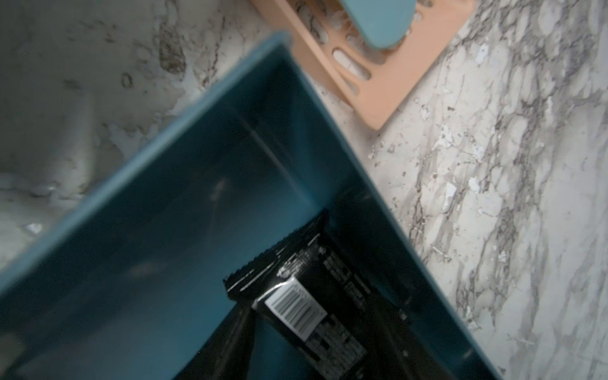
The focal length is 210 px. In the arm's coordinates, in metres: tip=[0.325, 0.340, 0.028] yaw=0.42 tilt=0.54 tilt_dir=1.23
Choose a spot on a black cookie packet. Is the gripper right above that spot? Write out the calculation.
Black cookie packet: at (308, 296)
Spot straight below the gripper: (295, 291)
Offset right in the picture ≈ -0.001 m
Offset up in the picture ≈ 0.009 m (measured in the arm's xy plane; from this camera angle, the point appears below the landing spot)
Picture right, in the arm's axes = (cos(yaw), sin(yaw)) = (cos(0.42), sin(0.42)) = (0.913, 0.408)
Picture up, in the arm's axes = (-sin(yaw), cos(yaw)) = (-0.408, 0.913)
Move = offset right × picture right + offset up × picture up = -0.001 × (0.913, 0.408) + 0.009 × (-0.408, 0.913) = (-0.005, 0.008) m
Goal = tip + move = (0.325, 0.340) + (-0.005, 0.008) = (0.320, 0.348) m
Length of the move = √((-0.005)² + 0.008²) = 0.009 m
Lined up (within 0.02 m)? 0.009 < 0.02, so yes
